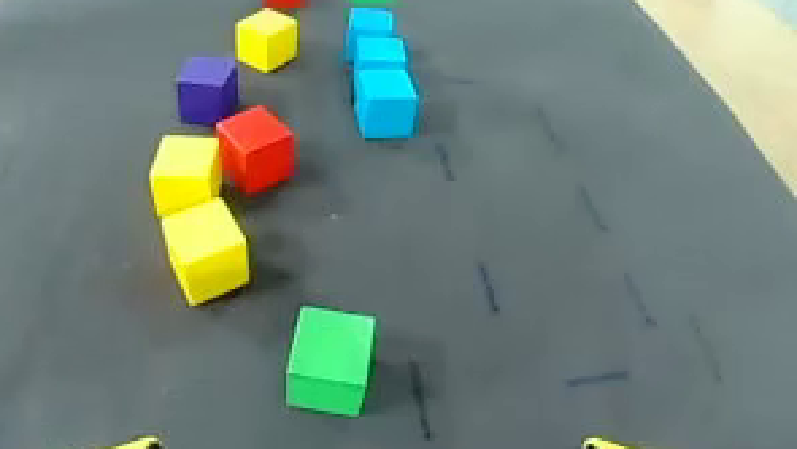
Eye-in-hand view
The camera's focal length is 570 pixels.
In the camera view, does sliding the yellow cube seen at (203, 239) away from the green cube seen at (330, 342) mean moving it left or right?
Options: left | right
left

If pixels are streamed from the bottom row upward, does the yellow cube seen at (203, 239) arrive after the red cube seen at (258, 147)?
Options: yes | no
no

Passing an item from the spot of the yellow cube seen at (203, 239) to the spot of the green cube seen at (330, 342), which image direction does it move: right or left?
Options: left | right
right

